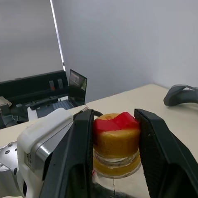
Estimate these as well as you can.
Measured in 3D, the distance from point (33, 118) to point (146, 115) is 0.922 meters.
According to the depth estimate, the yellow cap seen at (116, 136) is 0.082 meters from the camera.
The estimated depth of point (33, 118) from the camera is 0.909 meters.
